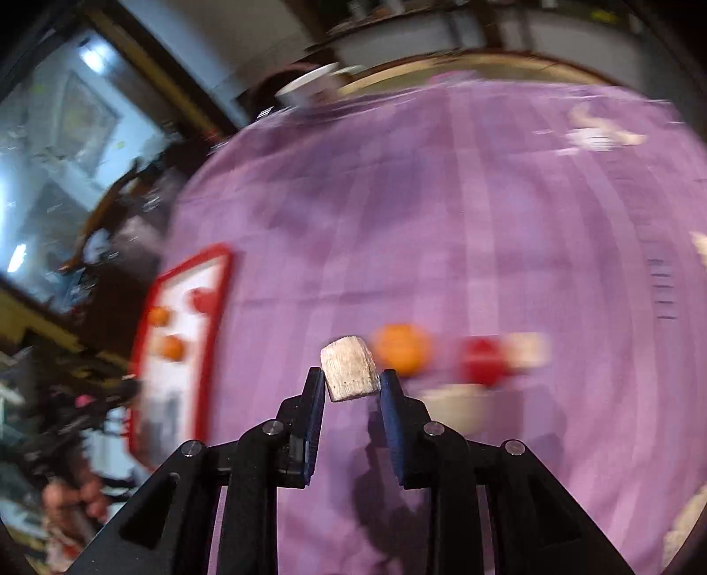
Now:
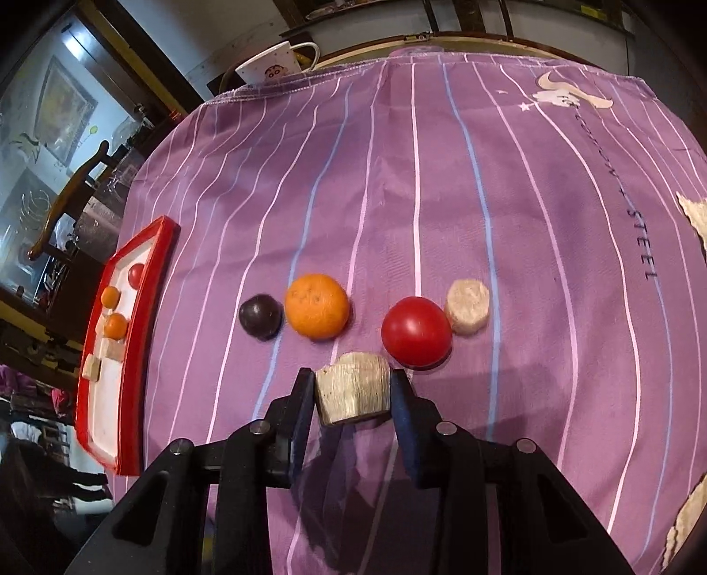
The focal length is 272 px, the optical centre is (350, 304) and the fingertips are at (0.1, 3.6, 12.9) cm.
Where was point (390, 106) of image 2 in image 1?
[452, 149]
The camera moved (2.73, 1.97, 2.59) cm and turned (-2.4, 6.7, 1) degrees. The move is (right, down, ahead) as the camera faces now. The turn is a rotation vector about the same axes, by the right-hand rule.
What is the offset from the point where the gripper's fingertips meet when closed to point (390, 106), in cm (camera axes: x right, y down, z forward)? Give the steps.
In image 1: (452, 149)
Lens distortion: too large to triangulate
Estimated depth ≈ 21.8 cm
Right of the camera ≈ 4.1 cm
Down from the camera ≈ -19.8 cm
Offset = (right, down, depth) - fingertips = (4.1, -19.8, 21.8) - (0.1, 3.6, 12.9) = (4.0, -23.4, 8.9) cm
Between the fingers? no
